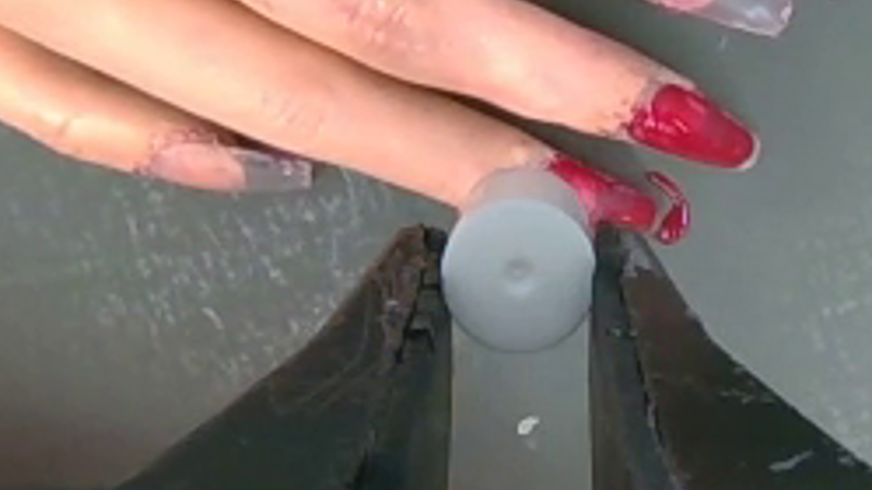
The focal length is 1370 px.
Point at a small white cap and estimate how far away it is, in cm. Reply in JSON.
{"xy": [520, 250], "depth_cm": 12.4}
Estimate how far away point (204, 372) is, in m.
0.23
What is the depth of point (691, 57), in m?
0.21
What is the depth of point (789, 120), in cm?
20.9
